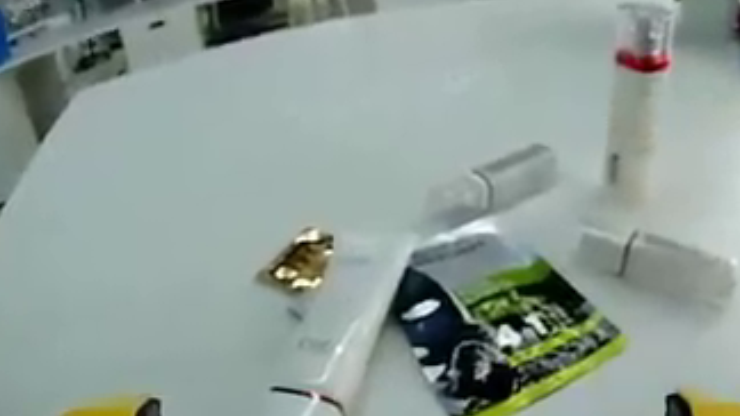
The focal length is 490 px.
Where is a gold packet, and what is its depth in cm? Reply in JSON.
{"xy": [298, 268], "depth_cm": 35.8}
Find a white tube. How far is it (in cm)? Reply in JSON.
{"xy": [323, 371], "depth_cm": 24.3}
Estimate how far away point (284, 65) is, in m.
0.842
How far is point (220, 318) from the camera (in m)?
0.320
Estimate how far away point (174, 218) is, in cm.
43.7
